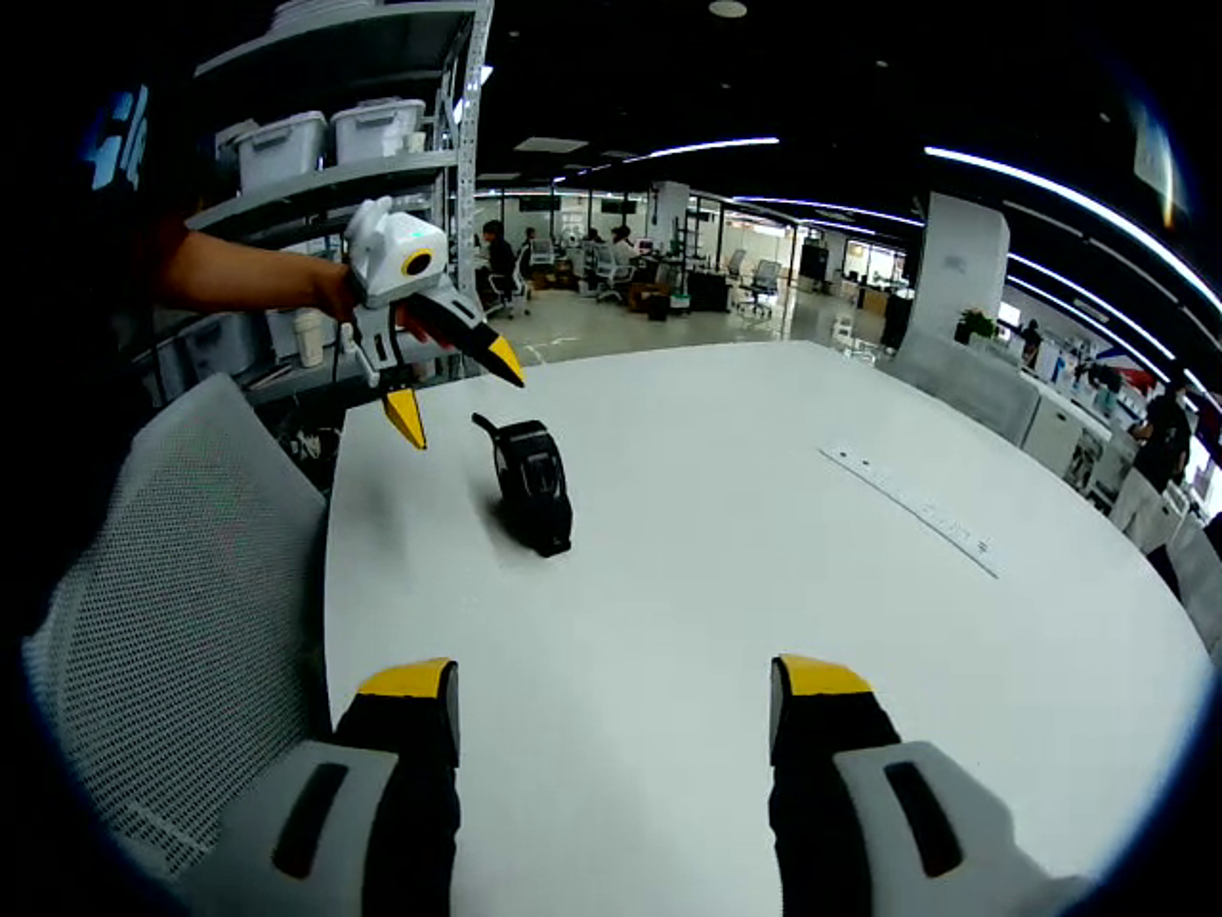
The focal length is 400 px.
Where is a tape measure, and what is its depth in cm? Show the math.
Pixel: (529, 484)
Edges: (512, 425), (559, 550)
Size in the image = sqrt((559 - 512)^2 + (550 - 425)^2) = 134 px
Real size ≈ 10.8 cm
Distance from the camera = focal length * real size / size in the image = 400 * 10.8 / 134 = 32.2 cm
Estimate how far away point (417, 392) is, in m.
0.596
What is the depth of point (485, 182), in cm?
473.8
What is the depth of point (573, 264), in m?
5.339
